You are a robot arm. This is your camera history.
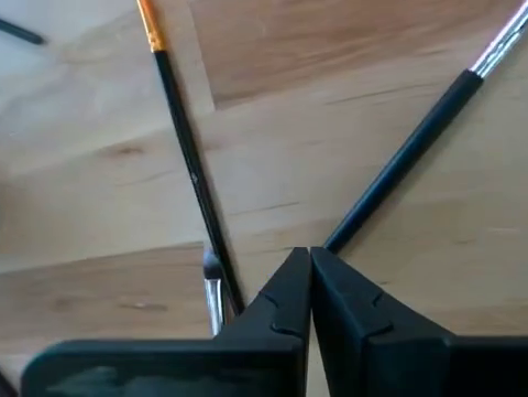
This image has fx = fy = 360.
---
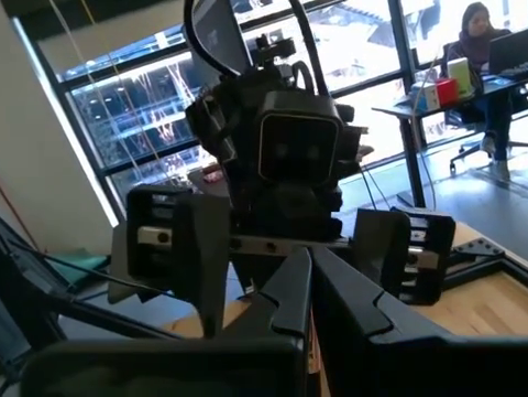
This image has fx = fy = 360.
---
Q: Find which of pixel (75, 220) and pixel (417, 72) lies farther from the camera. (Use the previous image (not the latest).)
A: pixel (75, 220)
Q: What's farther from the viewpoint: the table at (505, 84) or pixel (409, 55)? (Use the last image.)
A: pixel (409, 55)
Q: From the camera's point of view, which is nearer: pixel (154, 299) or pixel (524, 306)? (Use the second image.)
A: pixel (524, 306)
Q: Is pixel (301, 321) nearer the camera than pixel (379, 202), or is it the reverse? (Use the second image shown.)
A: pixel (301, 321)
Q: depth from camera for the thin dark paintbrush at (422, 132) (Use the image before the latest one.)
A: roughly 10.1 cm
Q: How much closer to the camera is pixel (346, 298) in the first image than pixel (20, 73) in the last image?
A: 297.3 cm
